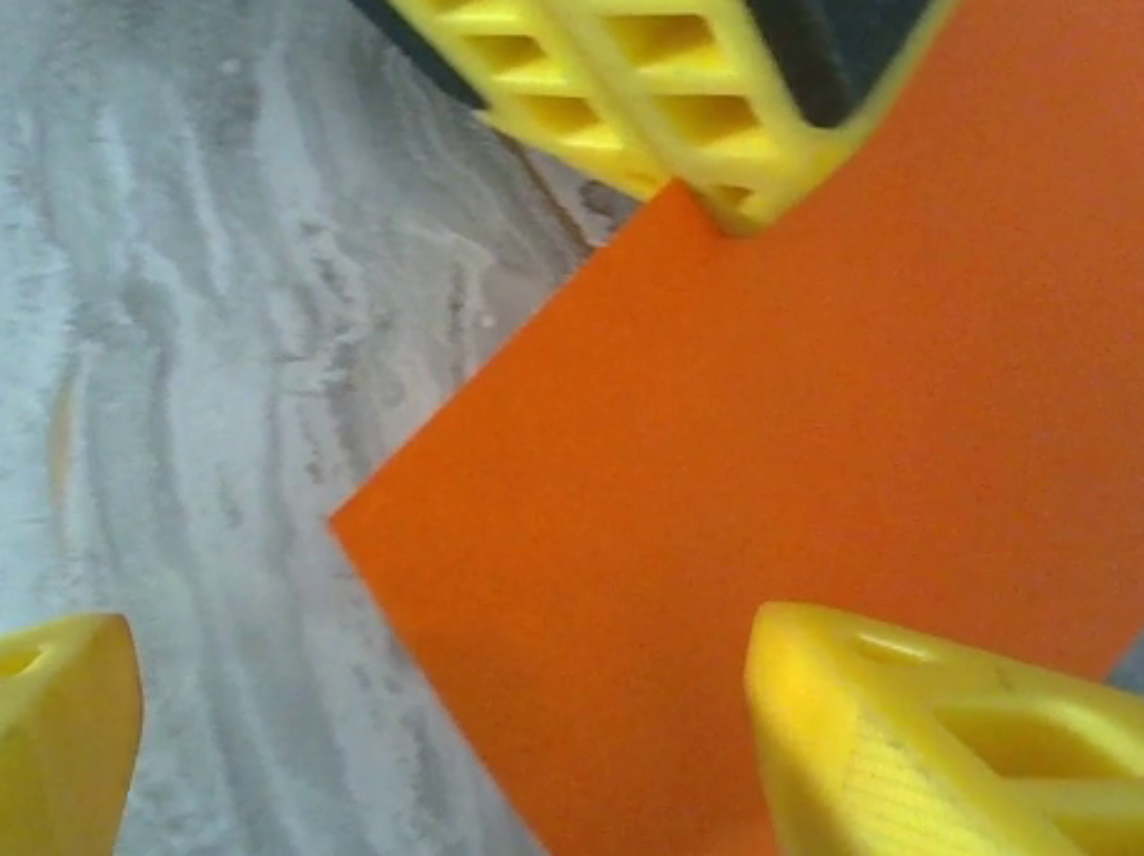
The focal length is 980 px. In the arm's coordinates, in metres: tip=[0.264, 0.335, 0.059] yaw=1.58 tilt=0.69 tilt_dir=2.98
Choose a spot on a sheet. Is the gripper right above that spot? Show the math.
Sheet: pixel (882, 440)
Spot straight below the gripper: (415, 629)
Error right in the picture ~ 0.063 m
Error up in the picture ~ 0.022 m
Picture right, in the arm's axes = (cos(yaw), sin(yaw)) = (cos(1.58), sin(1.58)) = (-0.009, 1.000)
Picture up, in the arm's axes = (-sin(yaw), cos(yaw)) = (-1.000, -0.009)
Move = error right * picture right + error up * picture up = 0.063 * (-0.009, 1.000) + 0.022 * (-1.000, -0.009) = (-0.023, 0.063) m
Target = tip + move = (0.264, 0.335) + (-0.023, 0.063) = (0.241, 0.398) m
Distance to move = sqrt((-0.023)**2 + 0.063**2) = 0.067 m
Lined up (within 0.02 m)? 0.067 >= 0.02, so no
